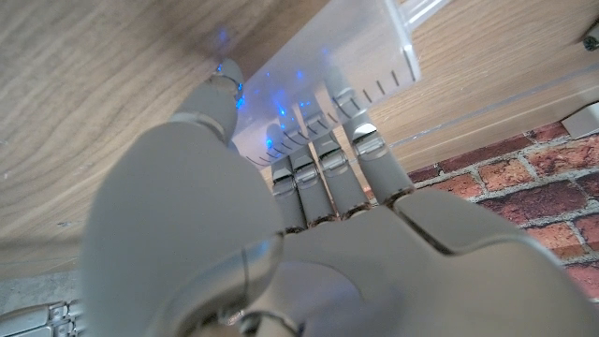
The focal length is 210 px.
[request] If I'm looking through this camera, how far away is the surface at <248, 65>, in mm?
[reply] approximately 135 mm
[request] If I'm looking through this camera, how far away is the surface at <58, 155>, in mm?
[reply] approximately 169 mm
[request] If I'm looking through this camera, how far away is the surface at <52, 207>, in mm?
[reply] approximately 244 mm
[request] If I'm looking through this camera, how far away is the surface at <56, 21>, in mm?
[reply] approximately 92 mm
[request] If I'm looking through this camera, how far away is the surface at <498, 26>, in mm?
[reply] approximately 162 mm
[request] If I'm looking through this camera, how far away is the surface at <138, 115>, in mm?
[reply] approximately 152 mm
